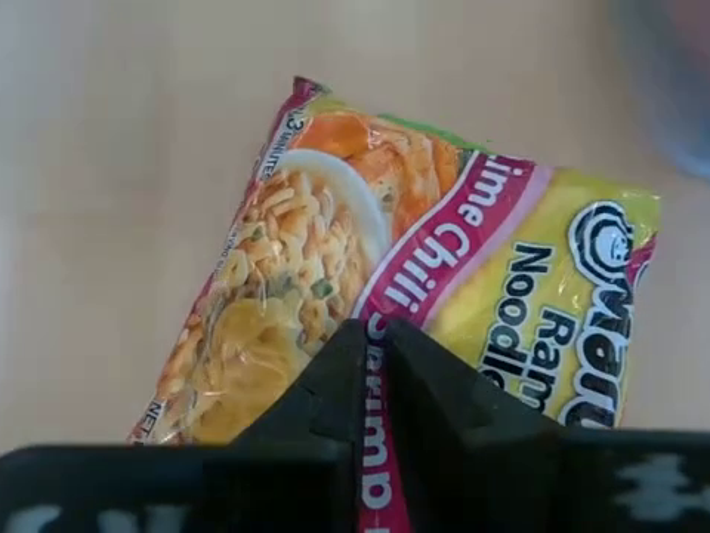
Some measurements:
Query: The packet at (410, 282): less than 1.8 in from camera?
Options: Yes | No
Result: No
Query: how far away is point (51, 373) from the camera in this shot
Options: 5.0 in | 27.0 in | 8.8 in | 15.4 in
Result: 5.0 in
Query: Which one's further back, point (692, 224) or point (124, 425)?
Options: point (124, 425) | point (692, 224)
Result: point (692, 224)
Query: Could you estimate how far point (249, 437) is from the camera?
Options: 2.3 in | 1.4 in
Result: 2.3 in
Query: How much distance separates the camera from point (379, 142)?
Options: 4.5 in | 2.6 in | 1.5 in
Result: 4.5 in
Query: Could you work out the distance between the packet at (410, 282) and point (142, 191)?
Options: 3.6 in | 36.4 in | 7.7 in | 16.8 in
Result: 3.6 in
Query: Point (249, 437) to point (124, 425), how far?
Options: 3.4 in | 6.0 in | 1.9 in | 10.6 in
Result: 3.4 in
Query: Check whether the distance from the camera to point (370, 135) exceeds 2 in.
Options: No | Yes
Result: Yes
